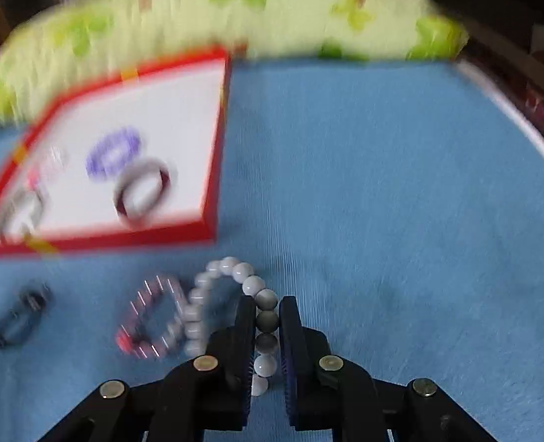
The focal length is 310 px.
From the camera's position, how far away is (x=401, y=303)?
157mm

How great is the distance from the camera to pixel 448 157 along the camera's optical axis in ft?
0.760

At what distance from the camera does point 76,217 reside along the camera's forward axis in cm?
21.5

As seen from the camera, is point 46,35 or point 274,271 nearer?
point 274,271

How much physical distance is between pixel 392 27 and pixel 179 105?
0.292 meters

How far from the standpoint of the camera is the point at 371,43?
325 millimetres

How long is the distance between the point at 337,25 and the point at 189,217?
0.996 ft

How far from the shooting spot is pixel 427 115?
0.272m

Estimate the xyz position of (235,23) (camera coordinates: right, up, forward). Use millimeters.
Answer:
(-42, 233, 302)

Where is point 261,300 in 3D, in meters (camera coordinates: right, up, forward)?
(-0.004, -0.032, 0.122)

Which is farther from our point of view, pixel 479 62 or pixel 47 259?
pixel 479 62

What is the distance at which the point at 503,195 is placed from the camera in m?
0.203

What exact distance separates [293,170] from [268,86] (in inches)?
5.58

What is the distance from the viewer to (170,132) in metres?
0.268

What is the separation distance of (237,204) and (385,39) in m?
0.305

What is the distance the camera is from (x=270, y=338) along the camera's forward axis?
118mm

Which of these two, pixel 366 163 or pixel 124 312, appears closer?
pixel 124 312
